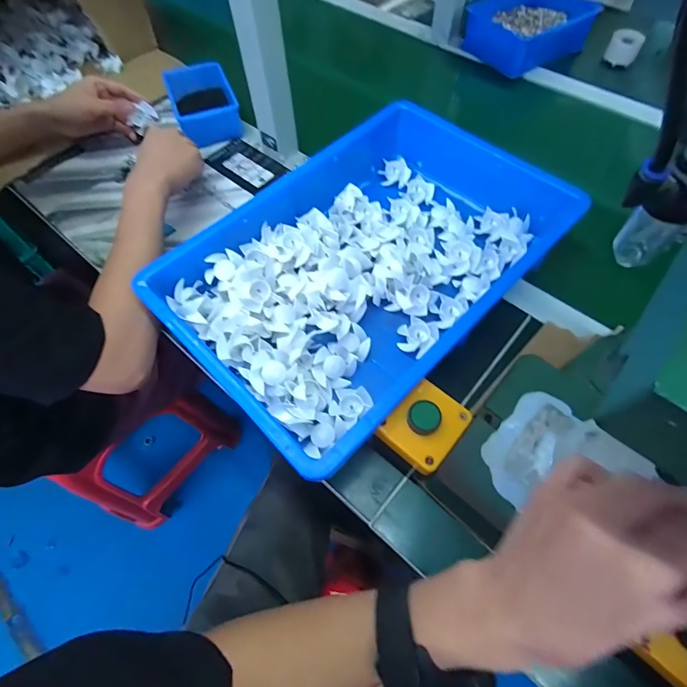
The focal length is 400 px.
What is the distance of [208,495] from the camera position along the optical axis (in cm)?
113.4

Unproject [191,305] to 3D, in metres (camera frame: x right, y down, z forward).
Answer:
(-0.162, -0.041, 0.422)

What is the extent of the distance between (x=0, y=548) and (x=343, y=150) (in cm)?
130.3

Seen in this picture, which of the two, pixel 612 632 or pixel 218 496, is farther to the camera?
pixel 218 496

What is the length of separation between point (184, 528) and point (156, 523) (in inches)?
3.96

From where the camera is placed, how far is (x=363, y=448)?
39.7cm

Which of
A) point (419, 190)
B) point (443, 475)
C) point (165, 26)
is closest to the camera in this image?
point (443, 475)

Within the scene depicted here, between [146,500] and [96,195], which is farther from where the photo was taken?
[146,500]

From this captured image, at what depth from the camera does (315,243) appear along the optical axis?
455mm

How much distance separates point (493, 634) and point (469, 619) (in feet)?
0.05

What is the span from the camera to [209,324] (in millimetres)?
414

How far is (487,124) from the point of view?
3.007ft

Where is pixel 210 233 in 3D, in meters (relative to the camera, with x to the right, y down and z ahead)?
(-0.150, -0.124, 0.443)

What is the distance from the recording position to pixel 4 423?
51.3 centimetres

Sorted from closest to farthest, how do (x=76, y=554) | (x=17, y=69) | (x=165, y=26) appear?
(x=17, y=69) → (x=76, y=554) → (x=165, y=26)

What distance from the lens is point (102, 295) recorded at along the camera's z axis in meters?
0.43

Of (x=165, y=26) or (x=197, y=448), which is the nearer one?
(x=197, y=448)

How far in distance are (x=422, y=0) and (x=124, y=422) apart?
1038 millimetres

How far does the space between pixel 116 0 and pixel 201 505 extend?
114.6 cm

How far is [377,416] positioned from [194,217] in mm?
412

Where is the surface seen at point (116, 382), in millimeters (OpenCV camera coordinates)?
(-242, 42, 422)

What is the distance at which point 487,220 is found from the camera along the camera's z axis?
1.694 ft

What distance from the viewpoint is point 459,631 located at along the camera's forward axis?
23.4 centimetres
